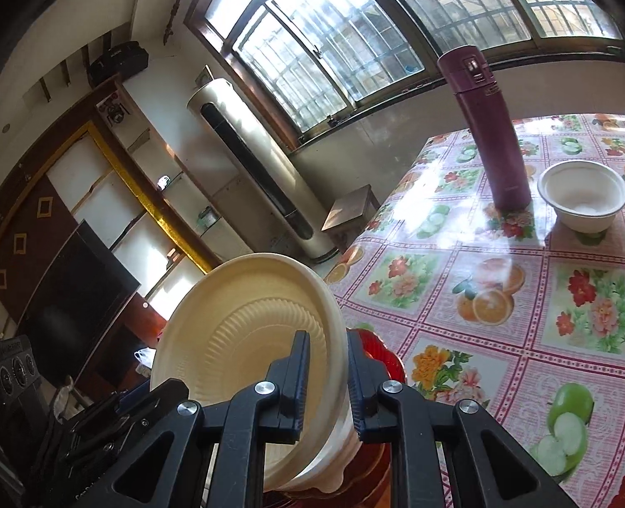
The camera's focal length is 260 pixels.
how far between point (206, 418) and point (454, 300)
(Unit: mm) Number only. 256
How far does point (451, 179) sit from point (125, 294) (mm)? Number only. 1975
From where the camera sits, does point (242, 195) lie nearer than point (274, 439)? No.
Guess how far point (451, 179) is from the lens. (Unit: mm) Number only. 426
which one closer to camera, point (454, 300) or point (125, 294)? point (454, 300)
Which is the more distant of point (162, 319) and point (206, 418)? point (162, 319)
